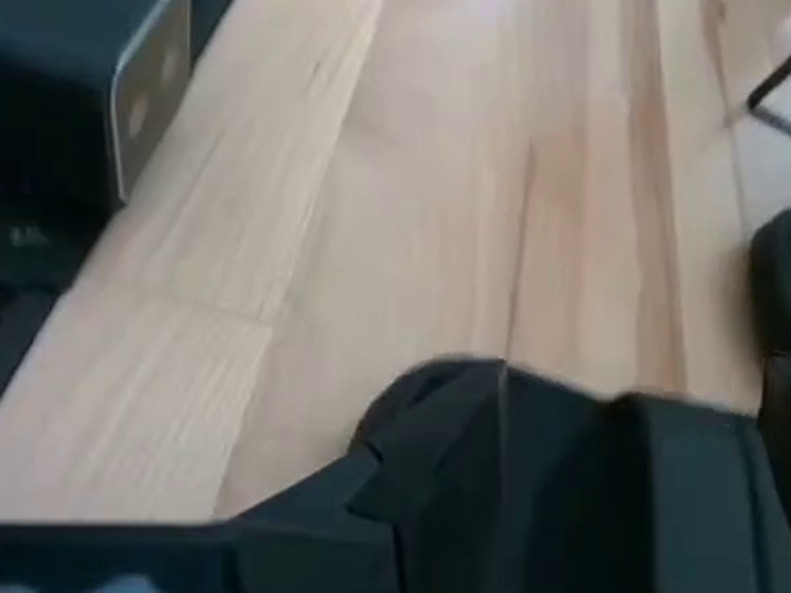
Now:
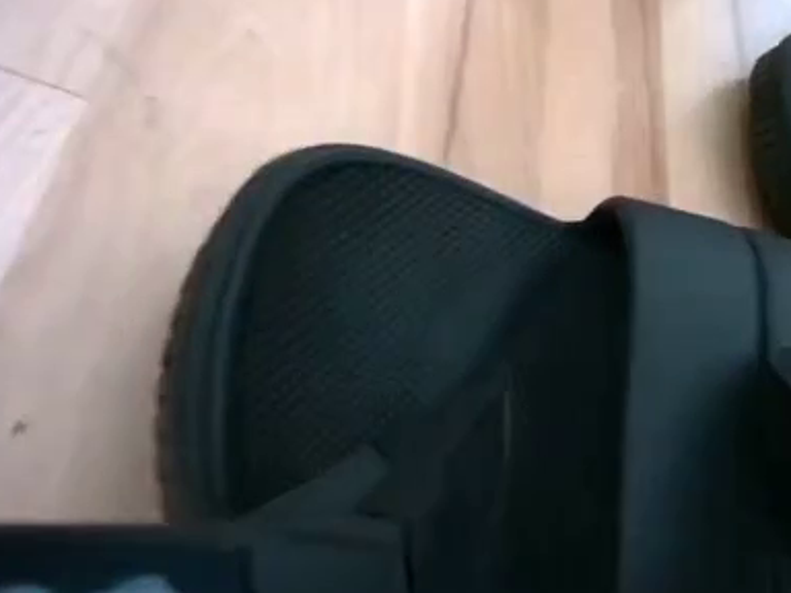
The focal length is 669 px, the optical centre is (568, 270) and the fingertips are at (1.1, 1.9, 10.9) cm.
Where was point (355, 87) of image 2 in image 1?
[443, 294]
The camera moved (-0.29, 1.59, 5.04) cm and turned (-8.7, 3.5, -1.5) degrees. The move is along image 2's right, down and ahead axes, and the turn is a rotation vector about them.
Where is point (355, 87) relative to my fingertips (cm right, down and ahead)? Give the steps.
Match in image 1: (443, 294)
Lens distortion: small
With the camera's turn undone = (443, 294) rotated by (8.7, -3.5, 1.5) degrees = (400, 188)
Disparity in y = 188 − 87 = 101 px
Pixels from centre = 188 − 270 = -82 px
Depth = (focal length × move down − pixels from centre × move ahead) ÷ disparity = (669 × 1.59 − (-82) × 5.04) ÷ 101 = (1063.71 − (-413.28)) ÷ 101 = 1476.99 ÷ 101 = 14.6 cm
Right of the camera = (x − centre x) × depth ÷ focal length = (355 − 568) × 14.6 ÷ 669 = -4.6 cm
Down from the camera = (y − centre y) × depth ÷ focal length = (87 − 270) × 14.6 ÷ 669 = -4.0 cm
From the fingertips = (right, down, depth) − fingertips = (-4.6, -4.0, 14.6) − (1.1, 1.9, 10.9) = (-5.7, -5.9, 3.7) cm
Between the fingers? no
